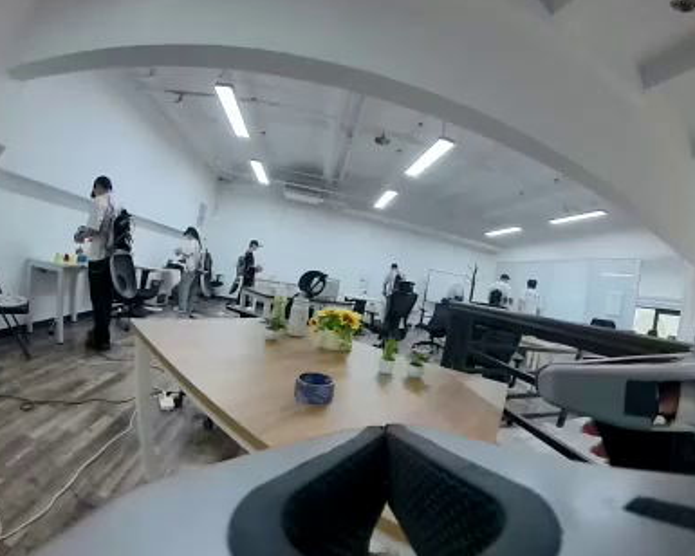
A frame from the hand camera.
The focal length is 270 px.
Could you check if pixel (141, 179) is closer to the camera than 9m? Yep
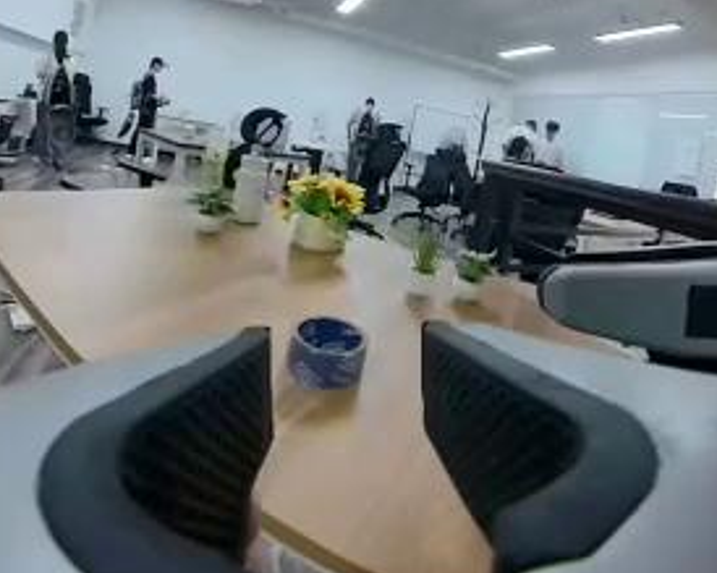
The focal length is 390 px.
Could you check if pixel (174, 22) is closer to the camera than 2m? Nope
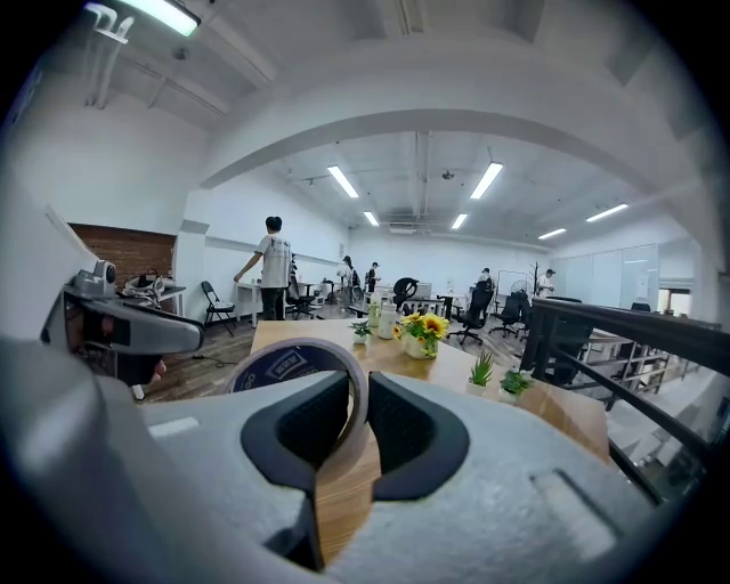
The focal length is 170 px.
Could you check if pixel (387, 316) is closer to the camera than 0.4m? Nope
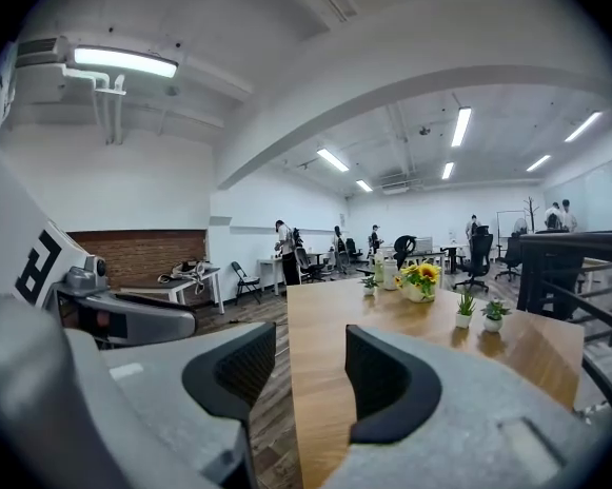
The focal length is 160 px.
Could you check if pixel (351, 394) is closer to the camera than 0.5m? Yep
